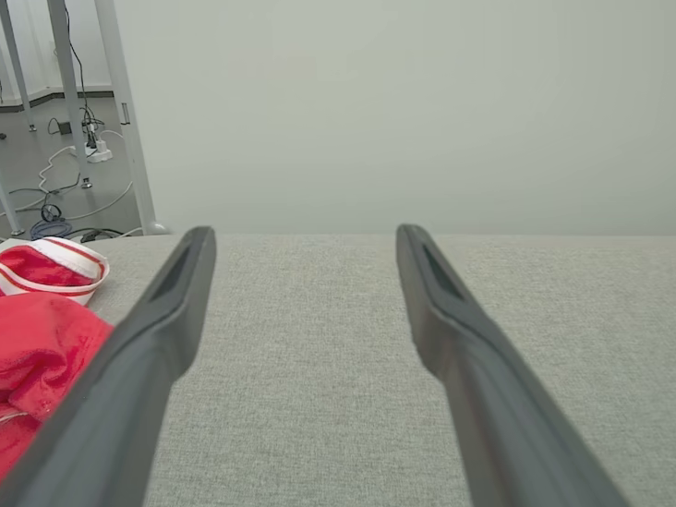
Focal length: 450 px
<question>Can you tell how much farther the camera is from the spot at pixel (392,186) than from the spot at pixel (325,329) (inches)?</question>
<answer>14.6 inches</answer>
<question>Range to the spot at pixel (577,180) (inches)?</question>
<answer>27.9 inches</answer>
<question>The spot at pixel (2,378) is how far from the camera (inches)?</question>
<answer>9.1 inches</answer>
